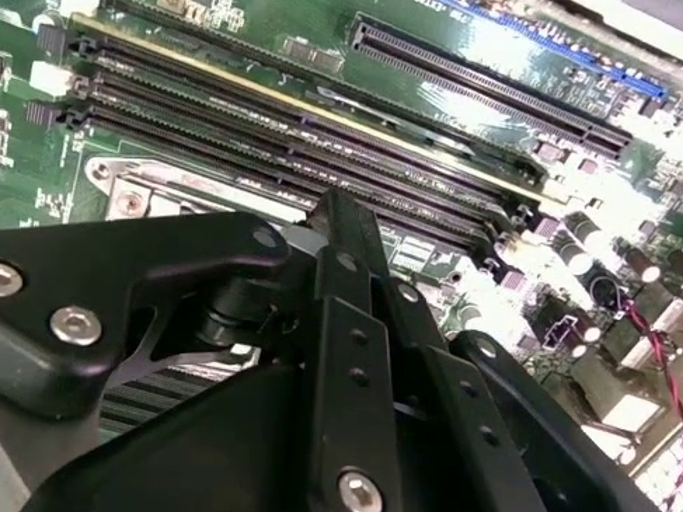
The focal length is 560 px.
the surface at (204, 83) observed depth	15.7 cm
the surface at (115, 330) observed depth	7.4 cm
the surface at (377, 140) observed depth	17.1 cm
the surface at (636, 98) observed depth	17.7 cm
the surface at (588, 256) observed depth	19.4 cm
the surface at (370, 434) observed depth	7.5 cm
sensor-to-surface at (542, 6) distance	9.3 cm
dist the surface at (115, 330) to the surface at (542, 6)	8.4 cm
